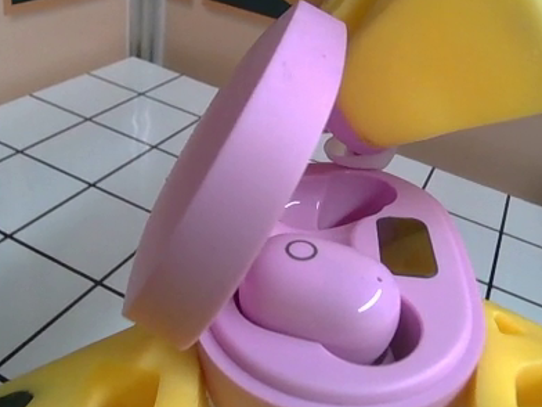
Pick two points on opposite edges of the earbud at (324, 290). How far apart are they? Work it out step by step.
Actual size ~ 1.3 cm
Endpoints: (306, 338), (342, 245)
Apparent size = sqrt((342 - 306)**2 + (338 - 245)**2) = 100 px
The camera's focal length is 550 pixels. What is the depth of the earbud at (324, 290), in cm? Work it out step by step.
Distance = focal length * actual size / apparent size = 550 * 1.3 / 100 = 7.2 cm
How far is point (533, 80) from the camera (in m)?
0.082
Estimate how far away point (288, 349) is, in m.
0.063
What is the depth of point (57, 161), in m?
0.583
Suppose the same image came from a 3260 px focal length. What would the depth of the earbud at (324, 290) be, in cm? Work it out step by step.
Distance = focal length * actual size / apparent size = 3260 * 1.3 / 100 = 42.4 cm
